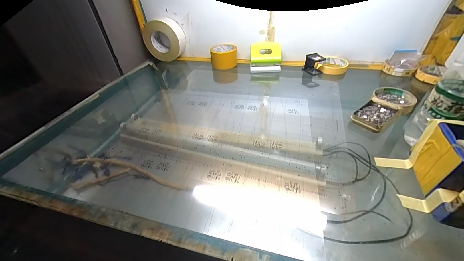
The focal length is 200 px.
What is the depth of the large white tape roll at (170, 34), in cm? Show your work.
Edges: (142, 39), (186, 39)
Real span ~ 15.8 cm
Apparent span = 186 - 142 = 44 px
Distance from the camera = focal length * real span / apparent span = 200 * 15.8 / 44 = 71.8 cm
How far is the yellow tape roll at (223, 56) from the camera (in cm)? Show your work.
Edges: (210, 56), (236, 56)
Real span ~ 9.2 cm
Apparent span = 236 - 210 = 26 px
Distance from the camera = focal length * real span / apparent span = 200 * 9.2 / 26 = 70.8 cm
